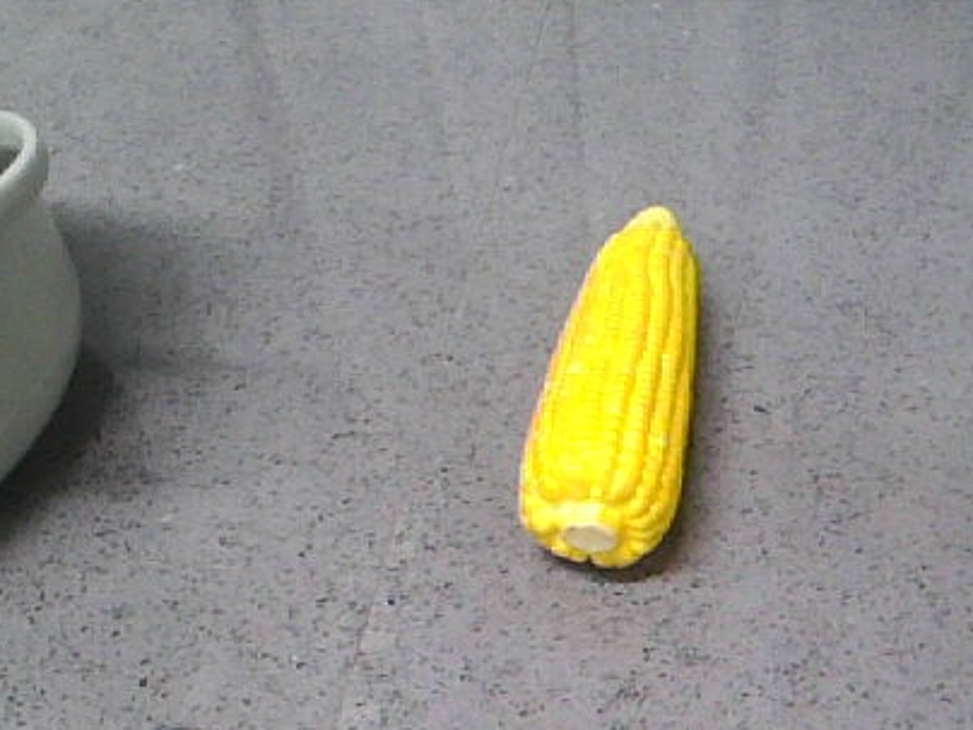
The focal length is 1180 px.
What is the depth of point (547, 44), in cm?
65.7
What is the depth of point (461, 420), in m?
0.438
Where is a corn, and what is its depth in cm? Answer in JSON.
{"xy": [600, 471], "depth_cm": 35.6}
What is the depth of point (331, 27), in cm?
68.1
